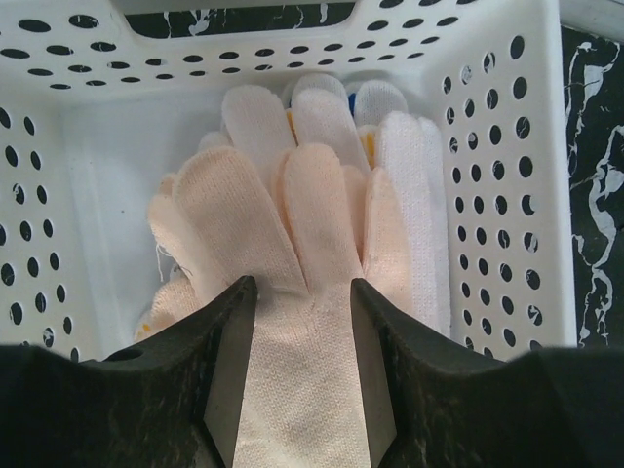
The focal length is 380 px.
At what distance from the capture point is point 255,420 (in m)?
0.149

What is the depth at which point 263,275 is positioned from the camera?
0.493 feet

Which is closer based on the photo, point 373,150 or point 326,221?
point 326,221

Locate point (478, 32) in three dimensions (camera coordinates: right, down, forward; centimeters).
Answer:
(7.1, -8.4, 15.4)

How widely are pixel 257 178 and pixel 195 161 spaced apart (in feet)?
0.088

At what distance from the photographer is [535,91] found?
0.447 ft

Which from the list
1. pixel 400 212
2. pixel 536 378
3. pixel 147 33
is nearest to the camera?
pixel 536 378

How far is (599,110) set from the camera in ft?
0.745

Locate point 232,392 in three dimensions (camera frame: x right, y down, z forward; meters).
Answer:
(-0.019, 0.041, 0.101)

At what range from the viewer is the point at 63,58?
0.142m

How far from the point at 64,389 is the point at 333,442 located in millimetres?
137

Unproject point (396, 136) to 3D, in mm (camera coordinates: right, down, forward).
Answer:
(44, -48, 181)

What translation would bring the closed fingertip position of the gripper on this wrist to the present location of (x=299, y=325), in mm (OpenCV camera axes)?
(-1, 16, 0)

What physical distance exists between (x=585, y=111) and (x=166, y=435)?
10.78 inches

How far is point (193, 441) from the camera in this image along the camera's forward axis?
0.070m

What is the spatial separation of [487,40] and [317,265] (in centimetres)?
11.4

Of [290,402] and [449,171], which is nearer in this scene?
[290,402]

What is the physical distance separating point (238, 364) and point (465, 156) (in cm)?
14.1

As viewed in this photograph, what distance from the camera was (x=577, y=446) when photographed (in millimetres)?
30

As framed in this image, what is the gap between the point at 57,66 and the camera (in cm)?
14.7

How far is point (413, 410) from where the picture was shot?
0.061 metres

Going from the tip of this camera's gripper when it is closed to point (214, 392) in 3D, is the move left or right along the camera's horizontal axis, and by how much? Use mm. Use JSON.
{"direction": "left", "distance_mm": 19}

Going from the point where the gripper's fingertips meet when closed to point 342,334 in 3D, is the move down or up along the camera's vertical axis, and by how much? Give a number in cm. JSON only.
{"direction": "down", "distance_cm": 2.0}

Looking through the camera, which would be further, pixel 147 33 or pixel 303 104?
pixel 303 104

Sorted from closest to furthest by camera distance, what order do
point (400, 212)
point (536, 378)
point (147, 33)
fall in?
point (536, 378) → point (147, 33) → point (400, 212)

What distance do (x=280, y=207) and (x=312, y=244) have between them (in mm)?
21

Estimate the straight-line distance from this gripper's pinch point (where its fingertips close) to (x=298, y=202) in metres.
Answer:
0.033
